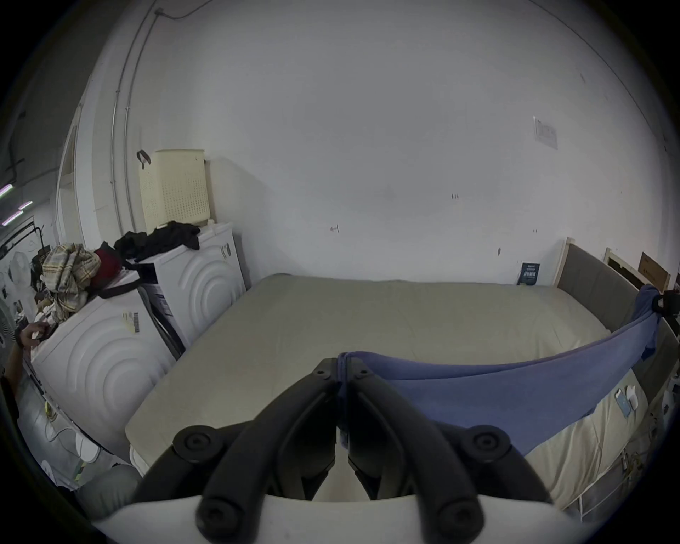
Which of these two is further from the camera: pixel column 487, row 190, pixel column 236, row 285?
pixel column 236, row 285

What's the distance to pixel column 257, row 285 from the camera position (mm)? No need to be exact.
1069 mm

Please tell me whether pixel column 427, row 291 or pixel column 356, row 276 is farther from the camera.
pixel column 356, row 276

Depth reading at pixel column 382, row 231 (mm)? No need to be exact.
1050 mm

